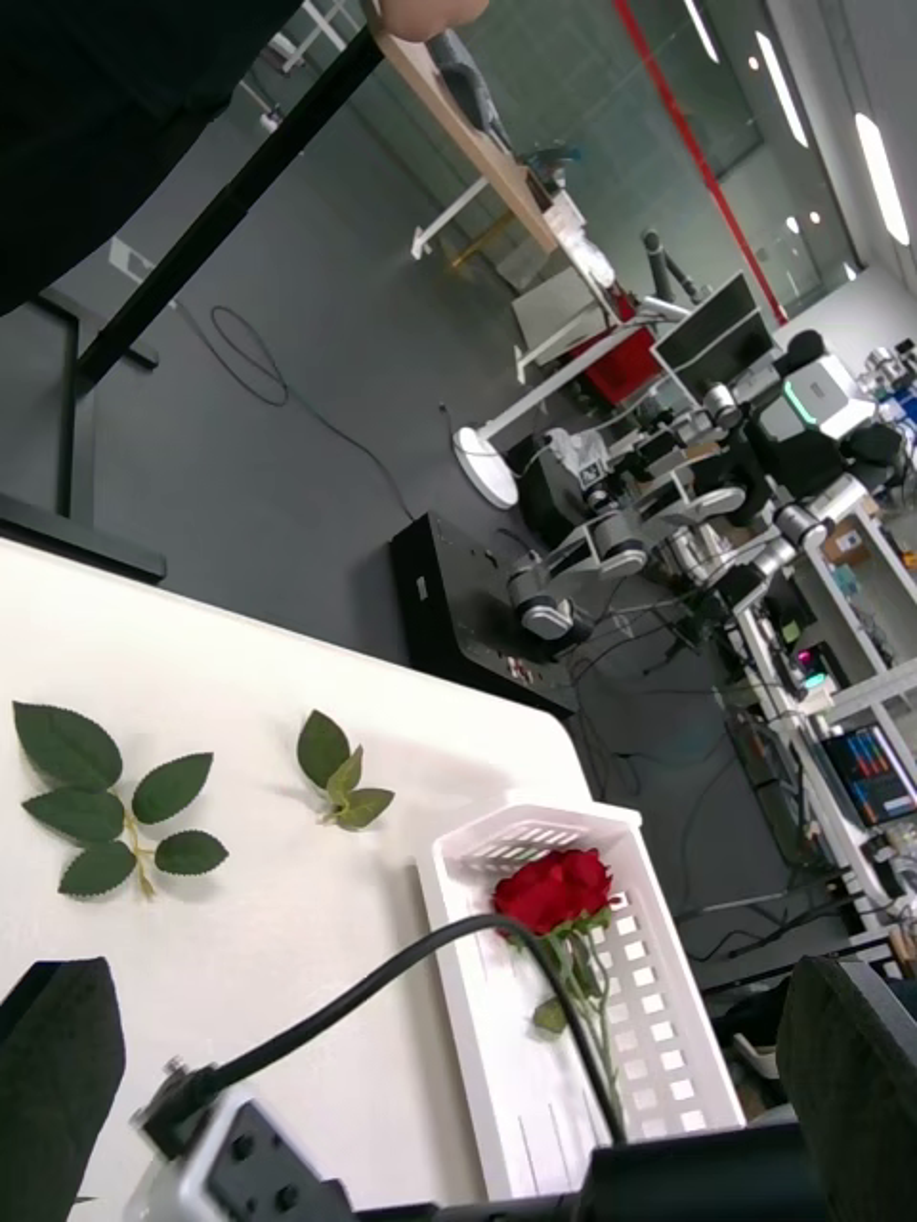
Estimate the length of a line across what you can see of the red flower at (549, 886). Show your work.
Actual size ≈ 6.0 cm
Endpoints: (537, 861), (567, 921)
Size in the image = sqrt((567 - 537)^2 + (921 - 861)^2) = 67 px
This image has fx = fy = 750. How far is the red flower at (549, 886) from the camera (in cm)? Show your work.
Distance = focal length * actual size / size in the image = 750 * 6.0 / 67 = 67.2 cm
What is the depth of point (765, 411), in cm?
210.7
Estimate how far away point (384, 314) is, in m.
3.812
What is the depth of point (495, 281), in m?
6.119
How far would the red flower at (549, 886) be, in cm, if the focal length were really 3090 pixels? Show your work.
Distance = focal length * actual size / size in the image = 3090 * 6.0 / 67 = 276.7 cm
